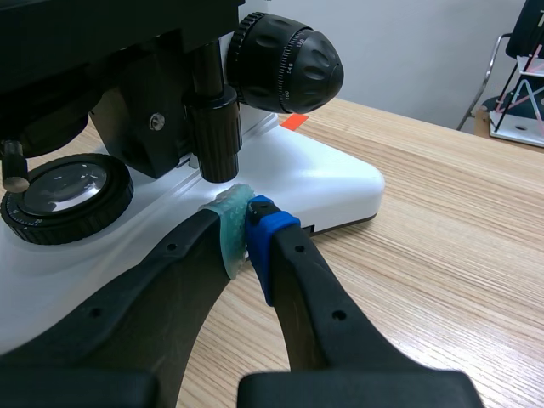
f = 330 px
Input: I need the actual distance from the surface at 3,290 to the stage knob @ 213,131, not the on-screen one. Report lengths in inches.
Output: around 5.1 inches
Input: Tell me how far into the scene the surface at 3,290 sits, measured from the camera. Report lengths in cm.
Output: around 16.1 centimetres
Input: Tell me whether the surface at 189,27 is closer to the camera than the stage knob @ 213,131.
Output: yes
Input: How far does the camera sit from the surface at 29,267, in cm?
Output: around 16.3 centimetres
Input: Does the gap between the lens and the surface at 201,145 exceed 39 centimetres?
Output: no
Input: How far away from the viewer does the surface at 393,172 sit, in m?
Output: around 0.323 metres
